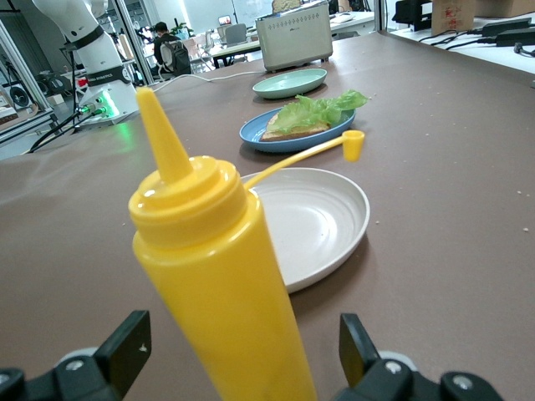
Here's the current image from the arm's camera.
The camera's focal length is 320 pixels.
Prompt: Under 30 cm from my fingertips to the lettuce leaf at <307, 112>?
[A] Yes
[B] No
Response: [B] No

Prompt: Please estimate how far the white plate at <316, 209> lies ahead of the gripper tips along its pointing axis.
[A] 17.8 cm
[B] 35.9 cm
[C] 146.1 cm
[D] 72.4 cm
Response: [A] 17.8 cm

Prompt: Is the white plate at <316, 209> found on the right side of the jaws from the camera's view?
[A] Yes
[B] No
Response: [A] Yes

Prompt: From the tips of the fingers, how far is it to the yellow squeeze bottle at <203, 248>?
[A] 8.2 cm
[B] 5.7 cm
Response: [A] 8.2 cm

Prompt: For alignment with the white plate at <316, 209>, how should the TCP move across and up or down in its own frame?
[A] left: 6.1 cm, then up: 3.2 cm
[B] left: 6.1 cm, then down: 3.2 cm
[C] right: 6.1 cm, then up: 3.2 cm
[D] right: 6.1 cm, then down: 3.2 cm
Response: [C] right: 6.1 cm, then up: 3.2 cm

